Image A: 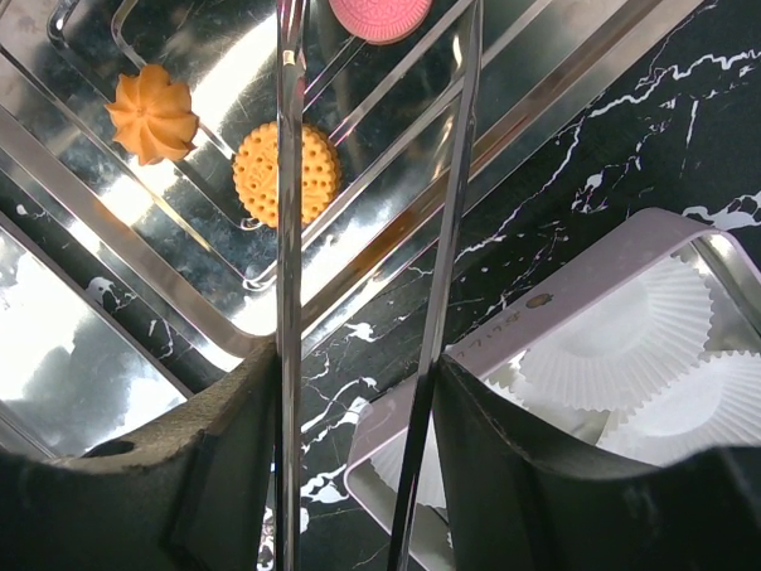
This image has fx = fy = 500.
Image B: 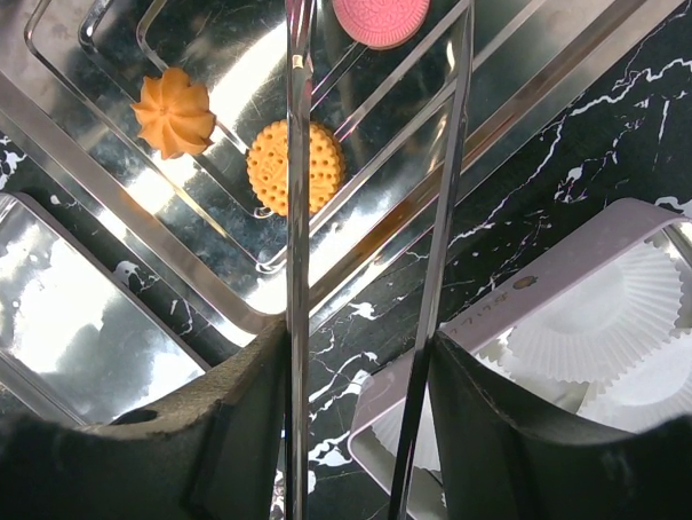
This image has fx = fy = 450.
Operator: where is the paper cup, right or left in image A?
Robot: right
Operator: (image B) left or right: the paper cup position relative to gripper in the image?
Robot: right
